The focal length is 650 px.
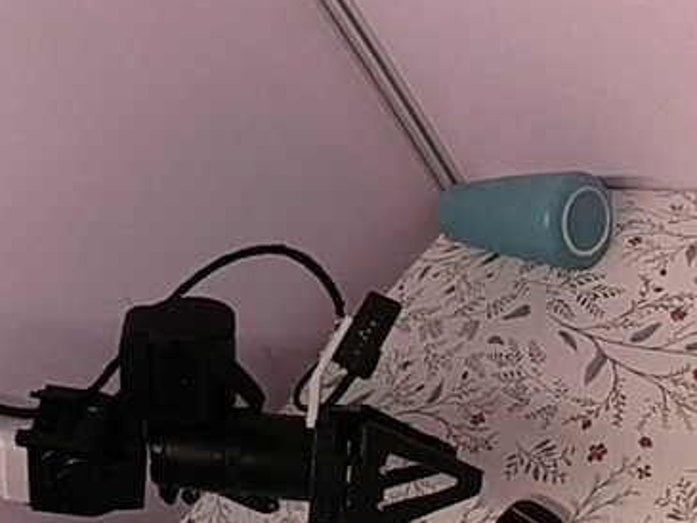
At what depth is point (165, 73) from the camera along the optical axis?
0.721m

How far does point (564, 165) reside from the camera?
75.3cm

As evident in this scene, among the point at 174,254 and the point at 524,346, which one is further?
the point at 174,254

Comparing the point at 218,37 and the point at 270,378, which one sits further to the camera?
the point at 270,378

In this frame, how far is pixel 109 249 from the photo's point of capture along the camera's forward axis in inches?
27.80

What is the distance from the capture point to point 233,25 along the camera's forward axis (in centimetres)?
75.8

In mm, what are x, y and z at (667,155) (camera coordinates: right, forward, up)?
(331, 623, 117)

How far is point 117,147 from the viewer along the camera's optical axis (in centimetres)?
70.1

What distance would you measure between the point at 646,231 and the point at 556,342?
0.161 m

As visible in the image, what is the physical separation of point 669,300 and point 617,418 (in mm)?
132

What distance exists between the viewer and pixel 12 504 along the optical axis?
0.650 meters

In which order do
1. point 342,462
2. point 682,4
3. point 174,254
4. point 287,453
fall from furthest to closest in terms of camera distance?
point 174,254 → point 682,4 → point 287,453 → point 342,462

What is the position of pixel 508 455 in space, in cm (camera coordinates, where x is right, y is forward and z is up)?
(13.1, 50.4, -15.7)

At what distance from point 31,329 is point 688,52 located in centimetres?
72.4

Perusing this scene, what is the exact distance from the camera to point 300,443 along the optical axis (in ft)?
1.261

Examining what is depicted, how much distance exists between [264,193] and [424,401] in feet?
1.107

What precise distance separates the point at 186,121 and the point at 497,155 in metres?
0.395

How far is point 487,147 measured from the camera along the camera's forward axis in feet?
2.735

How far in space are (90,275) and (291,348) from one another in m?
0.278

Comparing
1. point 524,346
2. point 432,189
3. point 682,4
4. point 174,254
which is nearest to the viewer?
point 682,4

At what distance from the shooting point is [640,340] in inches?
20.28

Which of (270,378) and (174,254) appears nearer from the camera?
(174,254)

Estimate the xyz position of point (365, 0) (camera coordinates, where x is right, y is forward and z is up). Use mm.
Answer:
(19, 790, 334)
